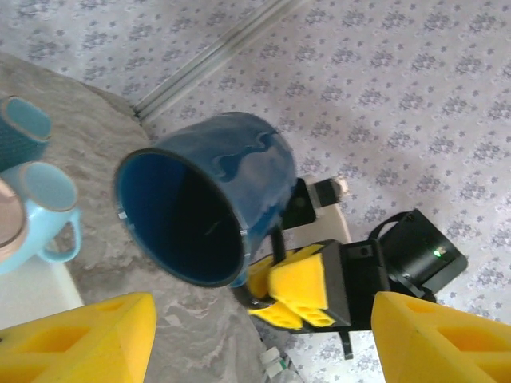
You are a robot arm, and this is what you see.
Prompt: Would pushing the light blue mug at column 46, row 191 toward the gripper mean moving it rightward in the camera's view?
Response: yes

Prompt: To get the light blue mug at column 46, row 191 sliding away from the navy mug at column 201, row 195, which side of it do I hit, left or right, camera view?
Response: right

